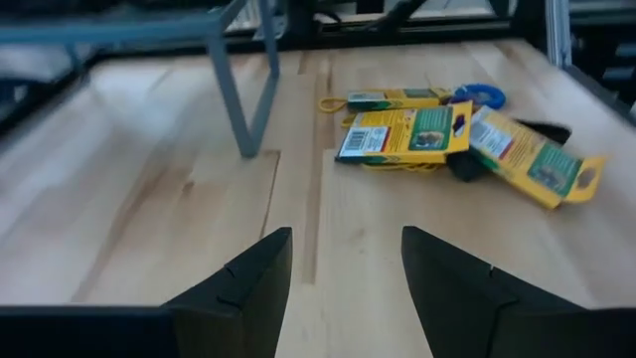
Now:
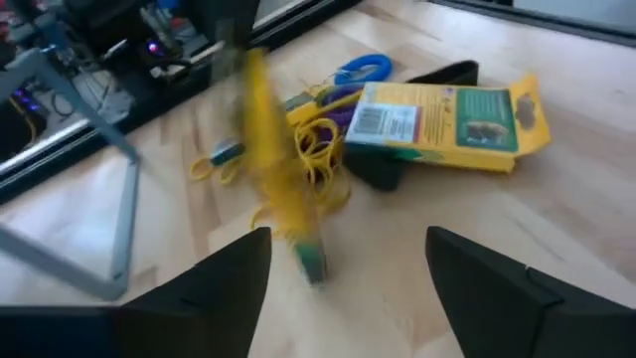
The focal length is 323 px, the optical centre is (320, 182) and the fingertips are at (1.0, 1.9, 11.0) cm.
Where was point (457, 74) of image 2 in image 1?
[553, 132]
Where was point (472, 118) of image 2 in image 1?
[546, 164]
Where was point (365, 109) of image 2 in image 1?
[475, 122]
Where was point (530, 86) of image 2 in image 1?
[599, 163]
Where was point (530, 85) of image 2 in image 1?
[599, 163]
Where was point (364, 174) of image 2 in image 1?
[452, 163]
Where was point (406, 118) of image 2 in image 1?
[501, 142]
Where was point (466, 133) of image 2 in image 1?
[536, 171]
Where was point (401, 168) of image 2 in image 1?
[481, 171]
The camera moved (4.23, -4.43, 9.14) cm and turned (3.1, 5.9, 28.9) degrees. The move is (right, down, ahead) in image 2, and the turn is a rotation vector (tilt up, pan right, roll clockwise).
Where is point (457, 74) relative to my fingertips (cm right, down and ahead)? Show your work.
Same point in image 1: (553, 132)
Lens distortion: small
With the camera's turn undone = (553, 132) rotated by (-3.1, -5.9, -28.9) degrees = (460, 61)
Parallax in y = 61 - 74 = -13 px
Pixels from centre = 61 - 182 = -121 px
Depth = (focal length × move down - pixels from centre × move ahead) / parallax = (323 × (-4.43) - (-121) × 9.14) / (-13) = (-1430.89 - (-1105.94)) / (-13) = -324.95 / (-13) = 25.0 cm
Right of the camera = (x - centre x) × depth / focal length = (457 - 320) × 25.0 / 323 = 10.6 cm
Down from the camera = (y - centre y) × depth / focal length = (74 - 182) × 25.0 / 323 = -8.4 cm
From the fingertips = (right, down, depth) - fingertips = (10.6, -8.4, 25.0) - (1.0, 1.9, 11.0) = (9.6, -10.3, 14.0) cm
Would the fingertips close on that exact spot? no
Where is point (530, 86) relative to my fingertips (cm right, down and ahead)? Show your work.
Same point in image 1: (599, 163)
Lens distortion: small, but there's too little parallax to triangulate reliably
Depth ≈ 19.5 cm
Right of the camera ≈ 12.8 cm
Down from the camera ≈ -5.9 cm
From the fingertips = (right, down, depth) - fingertips = (12.8, -5.9, 19.5) - (1.0, 1.9, 11.0) = (11.8, -7.8, 8.5) cm
Would the fingertips close on that exact spot? no
